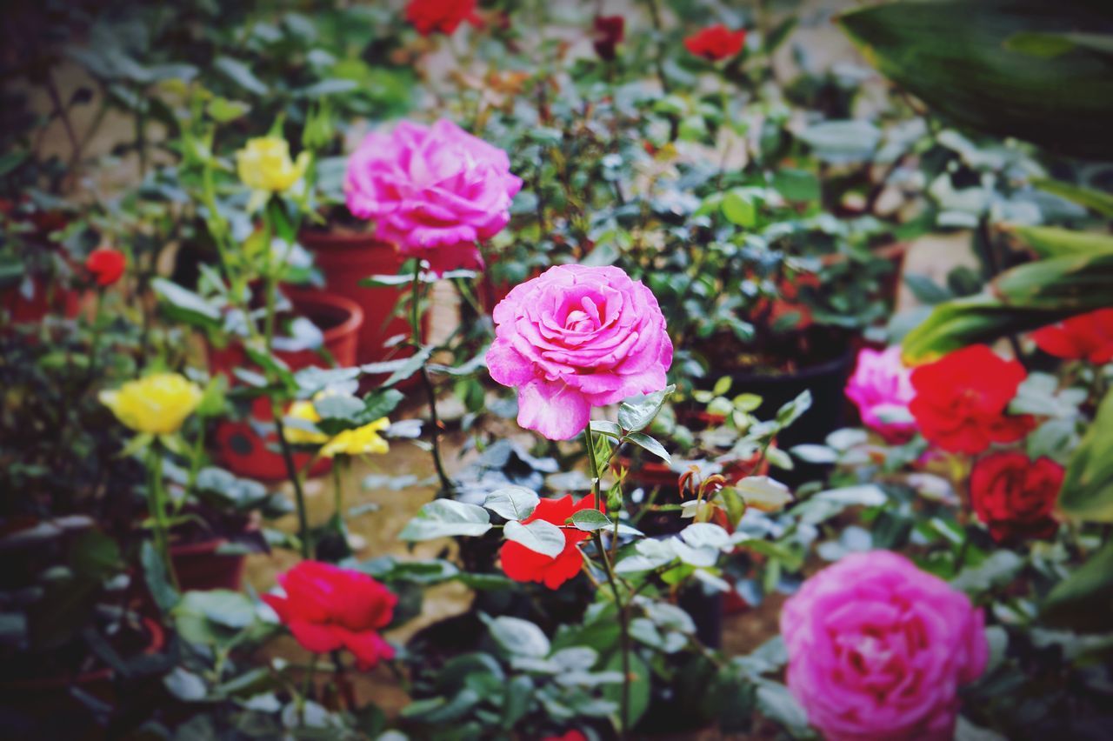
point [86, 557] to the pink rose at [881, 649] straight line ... 58.8 centimeters
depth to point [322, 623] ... 69.8 centimeters
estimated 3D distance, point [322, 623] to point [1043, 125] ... 51.9 centimeters
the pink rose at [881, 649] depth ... 66.1 centimeters
